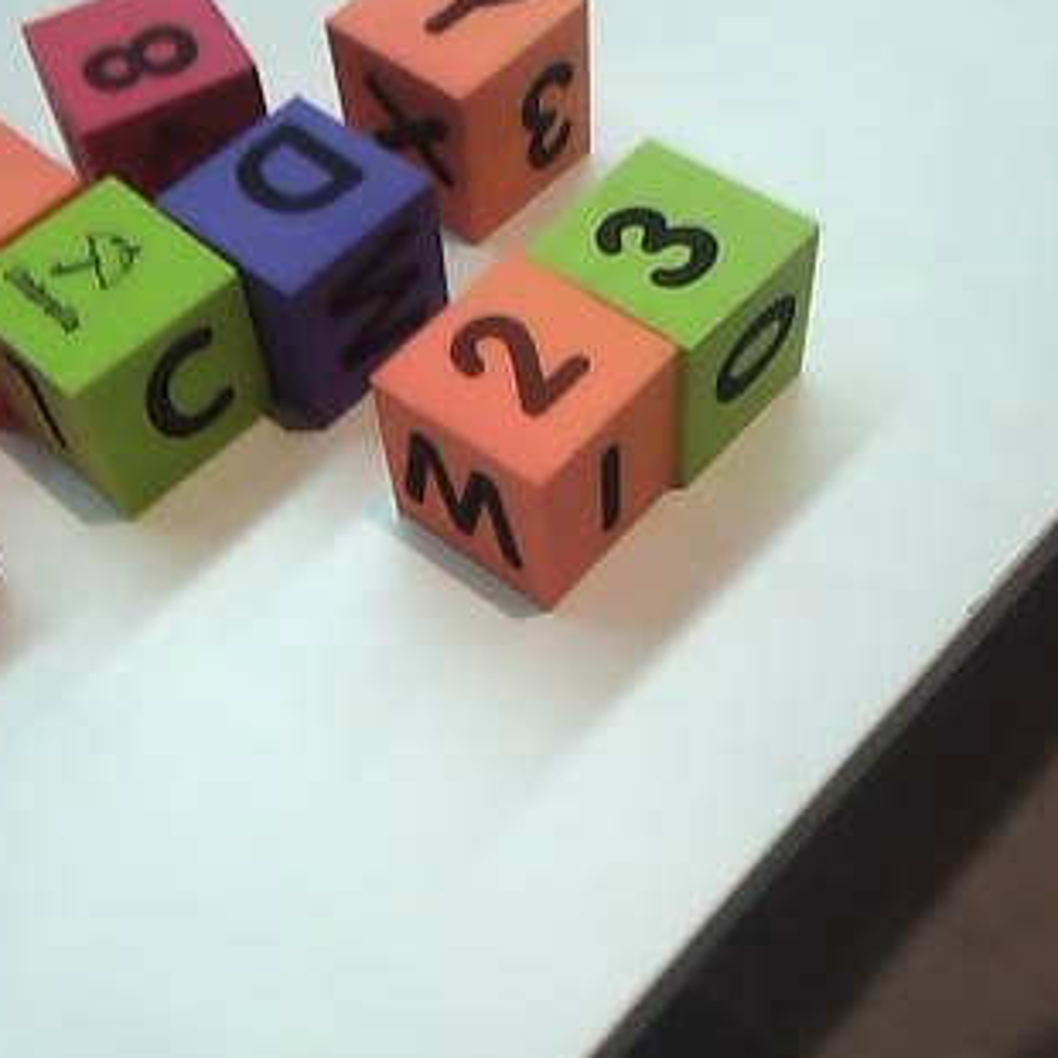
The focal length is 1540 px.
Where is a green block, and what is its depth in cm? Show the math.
Position in the image: (674, 244)
Edge pixels: (597, 189), (779, 388)
Size in pixels = √((779 − 597)² + (388 − 189)²) = 270 px
Actual size ≈ 6.7 cm
Depth = focal length × actual size ÷ size in pixels = 1540 × 6.7 ÷ 270 = 38.2 cm
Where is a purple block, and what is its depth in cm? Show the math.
Position in the image: (319, 216)
Edge pixels: (250, 297), (430, 192)
Size in pixels = √((430 − 250)² + (297 − 192)²) = 208 px
Actual size ≈ 5.2 cm
Depth = focal length × actual size ÷ size in pixels = 1540 × 5.2 ÷ 208 = 38.5 cm
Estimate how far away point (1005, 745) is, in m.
1.143
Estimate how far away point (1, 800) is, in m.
0.359
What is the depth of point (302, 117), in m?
0.396
